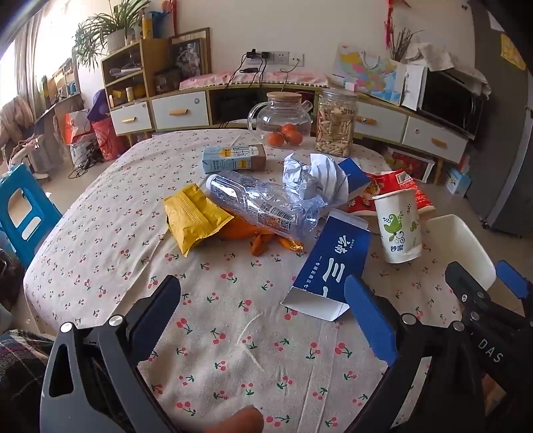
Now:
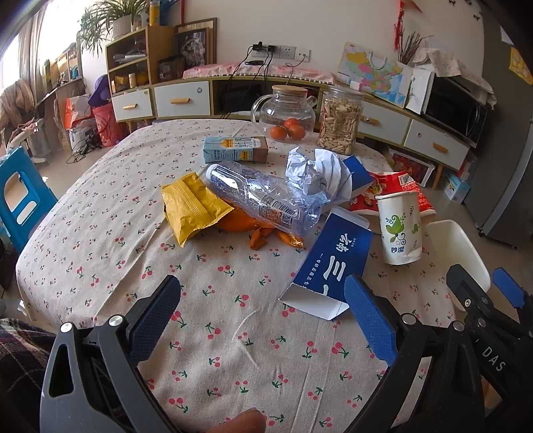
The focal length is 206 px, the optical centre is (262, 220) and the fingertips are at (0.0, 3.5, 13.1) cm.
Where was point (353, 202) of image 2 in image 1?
[351, 203]
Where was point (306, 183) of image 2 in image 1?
[301, 188]
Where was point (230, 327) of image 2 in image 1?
[234, 332]
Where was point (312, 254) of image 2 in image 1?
[311, 257]
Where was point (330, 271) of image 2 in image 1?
[329, 273]
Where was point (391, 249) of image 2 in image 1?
[390, 248]
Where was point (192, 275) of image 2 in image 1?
[196, 283]
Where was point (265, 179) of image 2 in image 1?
[263, 186]
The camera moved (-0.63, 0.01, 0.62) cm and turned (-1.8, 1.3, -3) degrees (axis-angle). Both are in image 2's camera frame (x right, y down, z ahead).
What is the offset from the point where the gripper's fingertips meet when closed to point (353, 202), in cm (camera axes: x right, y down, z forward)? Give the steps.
Same point in image 1: (351, 203)
Lens distortion: small
Without the rotation = (351, 203) rotated by (1.8, -1.3, 3) degrees = (347, 201)
Parallax in x = 347 - 353 = -6 px, too small to triangulate
Estimated depth ~ 26.3 cm
Right of the camera ~ 12.5 cm
Down from the camera ~ -2.5 cm
Offset = (right, down, depth) - fingertips = (12.5, -2.5, 26.3) - (0.0, 3.5, 13.1) = (12.5, -6.0, 13.2) cm
Is that point where the fingertips would close? no
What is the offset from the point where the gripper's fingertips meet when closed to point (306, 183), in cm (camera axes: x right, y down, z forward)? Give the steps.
Same point in image 1: (301, 188)
Lens distortion: small
Without the rotation = (301, 188) rotated by (1.8, -1.3, 3) degrees = (298, 183)
Parallax in x = 298 - 306 = -8 px, too small to triangulate
Estimated depth ~ 19.8 cm
Right of the camera ~ 4.3 cm
Down from the camera ~ -3.7 cm
Offset = (right, down, depth) - fingertips = (4.3, -3.7, 19.8) - (0.0, 3.5, 13.1) = (4.3, -7.2, 6.7) cm
Is that point where the fingertips would close? no
